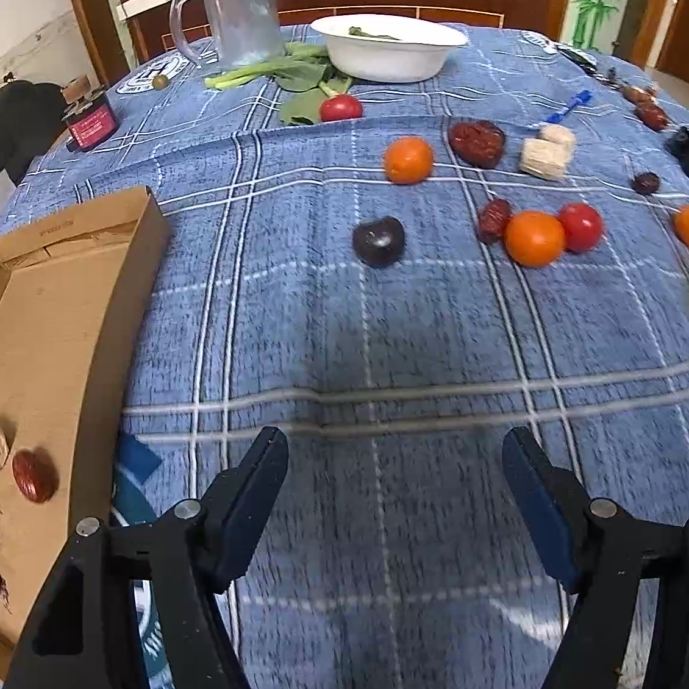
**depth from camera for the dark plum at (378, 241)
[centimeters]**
approximately 17.9 centimeters

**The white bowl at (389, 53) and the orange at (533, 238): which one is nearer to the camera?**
the orange

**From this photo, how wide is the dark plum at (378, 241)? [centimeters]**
approximately 2.7 centimeters

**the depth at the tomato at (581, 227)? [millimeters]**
approximately 183 millimeters

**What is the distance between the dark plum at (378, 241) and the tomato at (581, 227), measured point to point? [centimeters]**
approximately 11.2 centimeters

